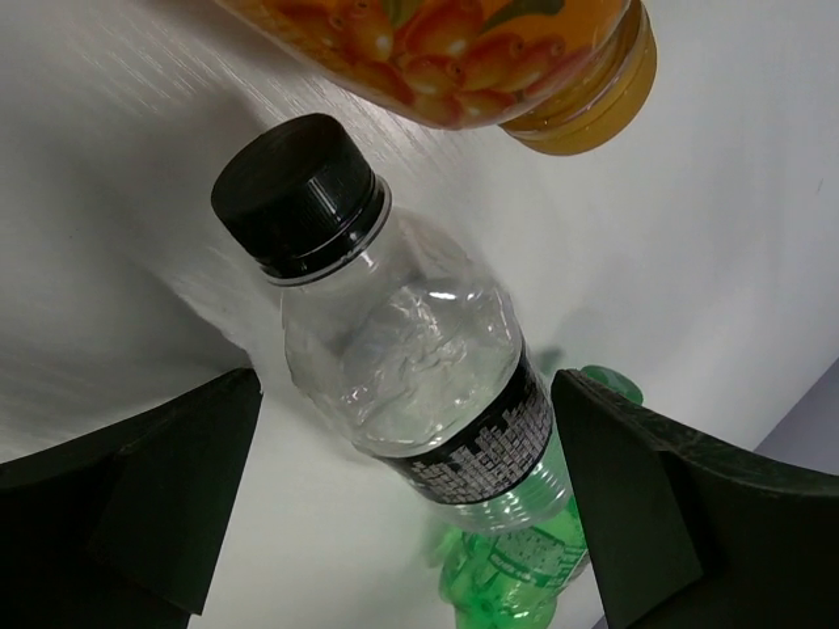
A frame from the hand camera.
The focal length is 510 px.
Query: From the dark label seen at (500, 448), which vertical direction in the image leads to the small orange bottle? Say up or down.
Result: up
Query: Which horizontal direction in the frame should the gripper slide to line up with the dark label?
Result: right
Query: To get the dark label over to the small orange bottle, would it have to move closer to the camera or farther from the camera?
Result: closer
